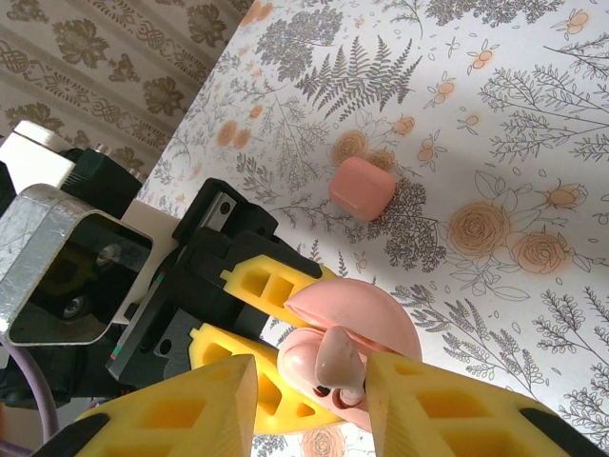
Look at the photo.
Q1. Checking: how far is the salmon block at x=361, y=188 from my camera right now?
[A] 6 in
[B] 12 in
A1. [B]

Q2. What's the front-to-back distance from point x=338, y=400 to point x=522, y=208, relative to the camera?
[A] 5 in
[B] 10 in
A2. [A]

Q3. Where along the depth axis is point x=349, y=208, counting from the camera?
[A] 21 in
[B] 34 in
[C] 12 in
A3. [C]

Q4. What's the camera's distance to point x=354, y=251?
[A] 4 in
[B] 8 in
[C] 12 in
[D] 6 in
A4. [C]

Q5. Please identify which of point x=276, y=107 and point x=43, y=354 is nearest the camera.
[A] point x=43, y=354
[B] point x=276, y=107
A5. [A]

